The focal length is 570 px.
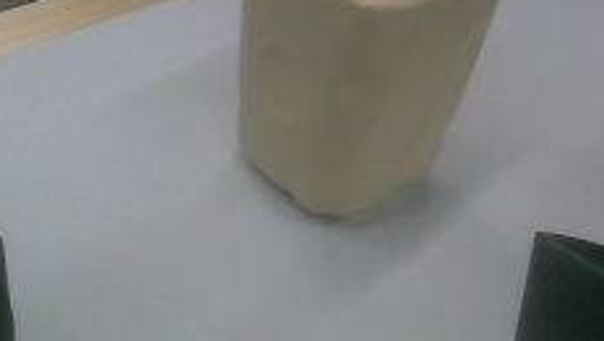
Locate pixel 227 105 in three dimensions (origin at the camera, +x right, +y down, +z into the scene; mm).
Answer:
(-44, -38, 332)

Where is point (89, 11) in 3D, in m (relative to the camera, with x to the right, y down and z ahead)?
(-0.171, -0.129, 0.447)

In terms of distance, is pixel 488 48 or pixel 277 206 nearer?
pixel 277 206

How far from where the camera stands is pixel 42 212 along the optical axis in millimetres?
250

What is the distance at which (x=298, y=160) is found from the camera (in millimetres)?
248

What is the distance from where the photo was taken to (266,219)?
10.45 inches

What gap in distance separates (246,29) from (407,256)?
12.1 cm

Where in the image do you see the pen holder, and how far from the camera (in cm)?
[363, 53], 20.4 cm

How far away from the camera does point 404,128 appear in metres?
0.244

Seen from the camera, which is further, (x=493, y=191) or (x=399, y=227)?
(x=493, y=191)

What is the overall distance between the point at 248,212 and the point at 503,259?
11.6 centimetres

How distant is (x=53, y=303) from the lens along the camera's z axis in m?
0.214

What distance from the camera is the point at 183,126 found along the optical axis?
1.026 ft

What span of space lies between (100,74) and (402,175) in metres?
0.194

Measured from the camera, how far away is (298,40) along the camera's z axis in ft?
0.718

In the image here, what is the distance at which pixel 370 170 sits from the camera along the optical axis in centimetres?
24.9

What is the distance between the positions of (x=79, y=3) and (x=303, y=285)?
0.338 meters

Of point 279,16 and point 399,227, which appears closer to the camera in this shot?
point 279,16
